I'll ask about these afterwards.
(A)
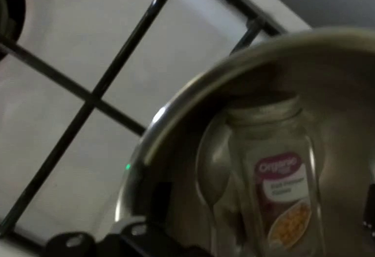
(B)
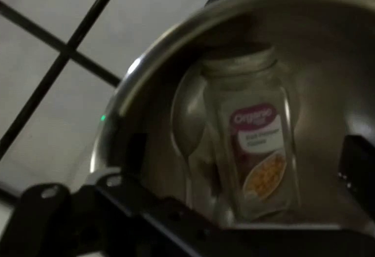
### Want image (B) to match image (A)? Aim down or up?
up

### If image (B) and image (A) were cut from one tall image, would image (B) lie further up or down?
down

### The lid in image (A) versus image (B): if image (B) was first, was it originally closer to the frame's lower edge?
no

